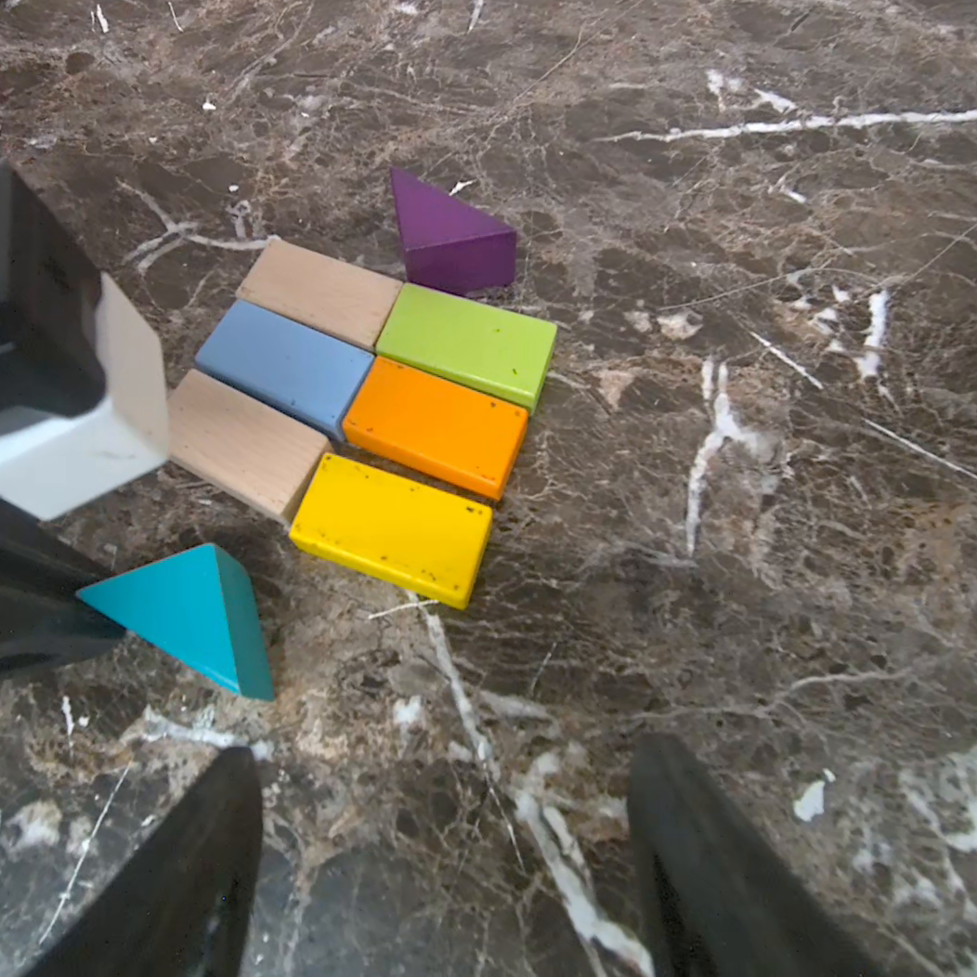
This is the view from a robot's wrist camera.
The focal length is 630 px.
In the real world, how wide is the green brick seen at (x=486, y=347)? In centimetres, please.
3.0 centimetres
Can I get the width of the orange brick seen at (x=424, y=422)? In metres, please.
0.031 metres
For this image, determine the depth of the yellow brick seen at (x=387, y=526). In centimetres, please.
19.6 centimetres
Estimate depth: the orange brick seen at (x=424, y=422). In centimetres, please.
21.1 centimetres
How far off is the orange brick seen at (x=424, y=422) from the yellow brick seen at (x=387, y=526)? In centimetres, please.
3.6 centimetres
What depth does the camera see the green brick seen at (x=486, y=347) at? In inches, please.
8.7 inches
